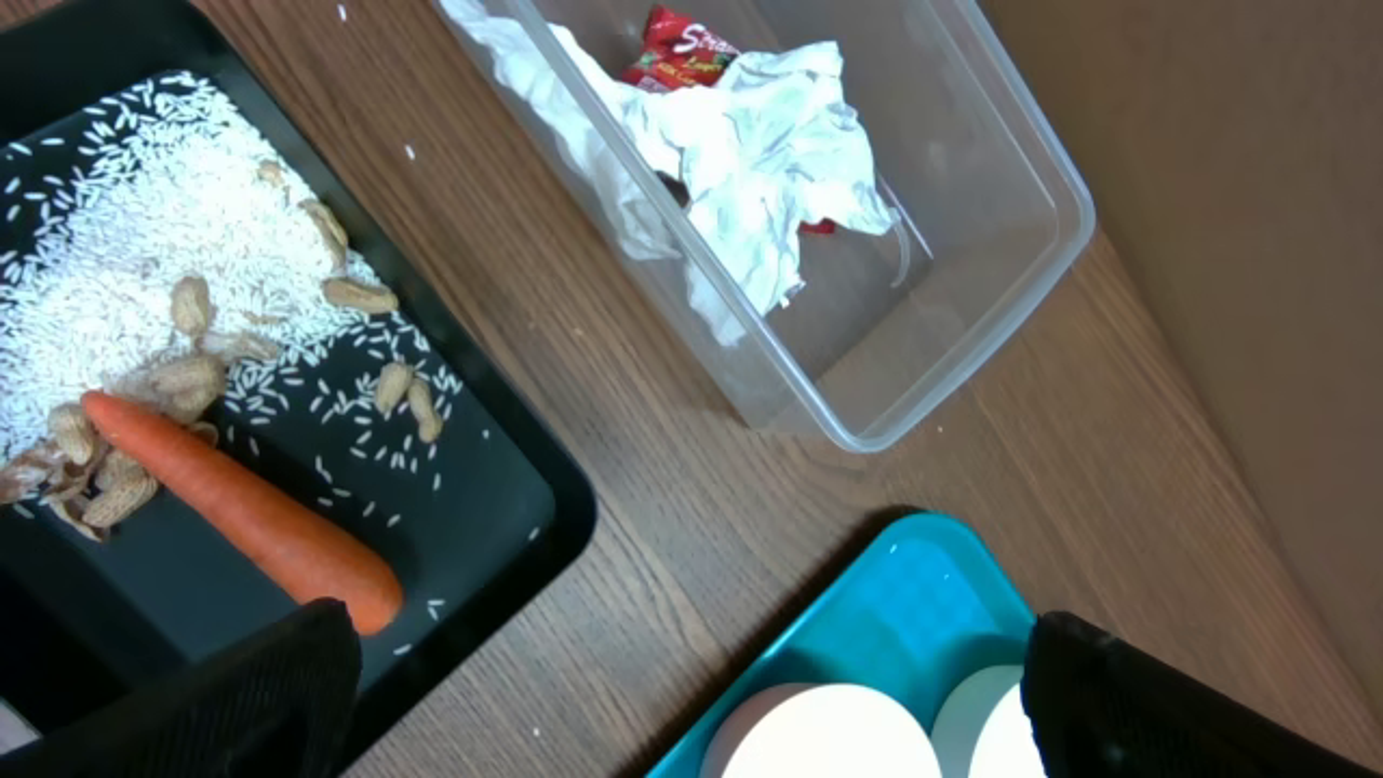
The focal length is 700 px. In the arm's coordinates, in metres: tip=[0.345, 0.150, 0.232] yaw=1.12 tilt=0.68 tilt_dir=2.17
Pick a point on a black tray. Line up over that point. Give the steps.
Black tray: pixel (478, 519)
Where the gripper would land: (491, 522)
Error right in the picture ≈ -0.005 m
Error up in the picture ≈ 0.002 m
Picture right, in the arm's axes = (cos(yaw), sin(yaw)) = (cos(1.12), sin(1.12)) = (0.436, 0.900)
Picture up, in the arm's axes = (-sin(yaw), cos(yaw)) = (-0.900, 0.436)
Move = error right × picture right + error up × picture up = -0.005 × (0.436, 0.900) + 0.002 × (-0.900, 0.436) = (-0.004, -0.004) m
Target = tip + move = (0.345, 0.150) + (-0.004, -0.004) = (0.341, 0.146) m
Length of the move = √((-0.004)² + (-0.004)²) = 0.006 m
Lined up already (within 0.02 m)? 0.006 < 0.02, so yes
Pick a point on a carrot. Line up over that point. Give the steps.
Carrot: pixel (238, 530)
Where the gripper would land: (491, 522)
Error right in the picture ≈ -0.094 m
Error up in the picture ≈ -0.001 m
Picture right, in the arm's axes = (cos(yaw), sin(yaw)) = (cos(1.12), sin(1.12)) = (0.436, 0.900)
Picture up, in the arm's axes = (-sin(yaw), cos(yaw)) = (-0.900, 0.436)
Move = error right × picture right + error up × picture up = -0.094 × (0.436, 0.900) + (-0.001) × (-0.900, 0.436) = (-0.040, -0.085) m
Target = tip + move = (0.345, 0.150) + (-0.040, -0.085) = (0.305, 0.065) m
Length of the move = √((-0.040)² + (-0.085)²) = 0.094 m
Lined up already (within 0.02 m)? 0.094 ≥ 0.02, so no
